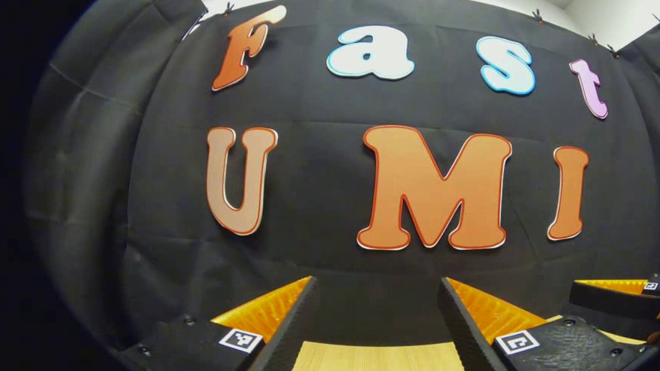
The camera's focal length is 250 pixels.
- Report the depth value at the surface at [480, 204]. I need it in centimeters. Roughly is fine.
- approximately 48 centimetres
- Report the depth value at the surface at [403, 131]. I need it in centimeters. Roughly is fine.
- approximately 52 centimetres
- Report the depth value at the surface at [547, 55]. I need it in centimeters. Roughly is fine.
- approximately 41 centimetres
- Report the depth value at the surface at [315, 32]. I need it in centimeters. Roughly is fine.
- approximately 58 centimetres
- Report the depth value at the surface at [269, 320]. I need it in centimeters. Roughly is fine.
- approximately 10 centimetres
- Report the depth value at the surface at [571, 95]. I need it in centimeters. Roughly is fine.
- approximately 41 centimetres
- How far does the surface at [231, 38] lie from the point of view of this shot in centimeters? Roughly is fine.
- approximately 66 centimetres
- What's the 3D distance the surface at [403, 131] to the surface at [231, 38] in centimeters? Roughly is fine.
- approximately 72 centimetres
